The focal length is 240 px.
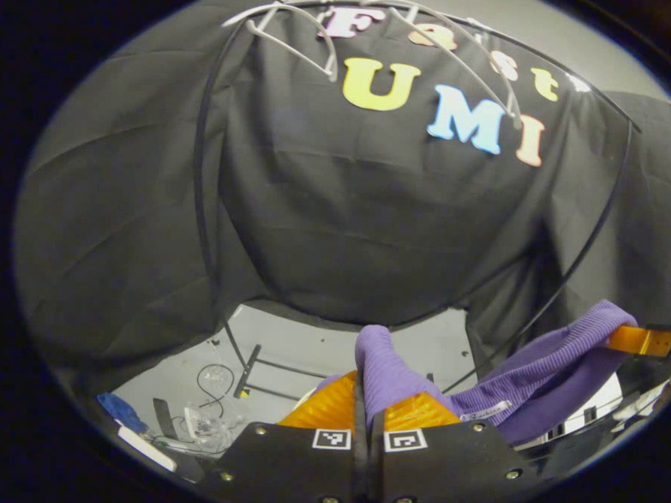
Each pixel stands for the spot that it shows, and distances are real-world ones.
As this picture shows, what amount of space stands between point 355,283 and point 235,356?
74.2 centimetres

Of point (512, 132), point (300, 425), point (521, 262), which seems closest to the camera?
point (300, 425)

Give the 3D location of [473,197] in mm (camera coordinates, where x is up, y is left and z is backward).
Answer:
(263, -579, -869)

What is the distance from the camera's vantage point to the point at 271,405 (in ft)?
2.66

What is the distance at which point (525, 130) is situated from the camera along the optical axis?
0.67 m

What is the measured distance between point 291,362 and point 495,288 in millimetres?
1221

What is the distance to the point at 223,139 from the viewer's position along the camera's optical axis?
887mm

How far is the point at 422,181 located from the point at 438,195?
98mm

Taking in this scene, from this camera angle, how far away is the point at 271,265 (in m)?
1.18

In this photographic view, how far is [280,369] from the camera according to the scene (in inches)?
38.94

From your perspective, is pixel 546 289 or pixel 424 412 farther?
pixel 546 289

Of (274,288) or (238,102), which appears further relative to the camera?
(274,288)

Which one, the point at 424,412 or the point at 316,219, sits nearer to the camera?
the point at 424,412

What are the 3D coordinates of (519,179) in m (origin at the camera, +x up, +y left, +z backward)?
(0.370, -0.809, -0.786)

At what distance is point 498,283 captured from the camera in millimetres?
1152

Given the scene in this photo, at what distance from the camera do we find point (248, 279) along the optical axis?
1.26m

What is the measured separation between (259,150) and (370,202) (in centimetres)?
54.2

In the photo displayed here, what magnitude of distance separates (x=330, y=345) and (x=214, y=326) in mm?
626

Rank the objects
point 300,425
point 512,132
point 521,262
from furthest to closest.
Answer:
point 521,262
point 512,132
point 300,425

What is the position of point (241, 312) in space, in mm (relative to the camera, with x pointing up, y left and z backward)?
(-387, 539, -1250)

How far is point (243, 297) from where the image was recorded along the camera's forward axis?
1.29 metres

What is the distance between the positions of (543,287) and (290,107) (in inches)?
62.49

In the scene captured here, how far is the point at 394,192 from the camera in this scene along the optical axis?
0.92 meters
